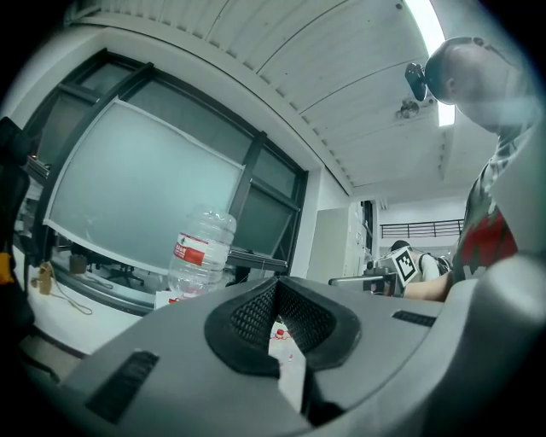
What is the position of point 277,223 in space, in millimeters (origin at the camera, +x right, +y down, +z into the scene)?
(50, 87, 1708)

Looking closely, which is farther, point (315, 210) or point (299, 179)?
point (299, 179)

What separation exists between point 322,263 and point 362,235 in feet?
2.541

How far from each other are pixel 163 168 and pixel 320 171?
6.371 ft

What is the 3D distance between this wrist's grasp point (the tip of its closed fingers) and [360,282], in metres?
0.185

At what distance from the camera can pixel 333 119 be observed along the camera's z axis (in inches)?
53.17

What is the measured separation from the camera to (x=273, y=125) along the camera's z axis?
1.380 m

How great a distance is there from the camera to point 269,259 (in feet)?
4.668

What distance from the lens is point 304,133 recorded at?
5.025 feet

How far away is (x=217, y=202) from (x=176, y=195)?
375 millimetres

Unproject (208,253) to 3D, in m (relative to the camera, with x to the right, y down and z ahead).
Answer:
(-0.262, 0.150, 0.476)

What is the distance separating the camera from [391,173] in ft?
5.913

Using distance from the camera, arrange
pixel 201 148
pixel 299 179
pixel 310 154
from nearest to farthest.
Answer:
pixel 201 148 → pixel 310 154 → pixel 299 179

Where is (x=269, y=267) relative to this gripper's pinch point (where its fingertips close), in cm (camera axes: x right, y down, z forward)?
(-6.2, 52.6, 129.7)

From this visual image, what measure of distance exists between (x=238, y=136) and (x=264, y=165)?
491 mm

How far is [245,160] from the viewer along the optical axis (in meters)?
1.409

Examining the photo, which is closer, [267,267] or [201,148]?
[201,148]

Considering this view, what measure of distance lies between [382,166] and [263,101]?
2101 mm

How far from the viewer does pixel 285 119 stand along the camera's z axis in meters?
1.332

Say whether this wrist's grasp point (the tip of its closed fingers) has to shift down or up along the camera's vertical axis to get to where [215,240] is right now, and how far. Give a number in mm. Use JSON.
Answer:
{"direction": "down", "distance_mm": 46}

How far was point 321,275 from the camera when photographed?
1.255 meters

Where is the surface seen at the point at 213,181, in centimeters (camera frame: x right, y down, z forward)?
(-58.2, -34.2, 116.1)

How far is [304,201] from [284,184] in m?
0.391

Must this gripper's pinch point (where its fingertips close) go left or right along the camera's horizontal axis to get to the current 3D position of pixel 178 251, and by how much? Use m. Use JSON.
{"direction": "left", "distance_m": 0.398}

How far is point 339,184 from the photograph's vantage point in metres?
2.243

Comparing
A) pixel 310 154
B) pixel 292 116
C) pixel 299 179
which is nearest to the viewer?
pixel 292 116

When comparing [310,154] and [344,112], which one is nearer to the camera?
[344,112]
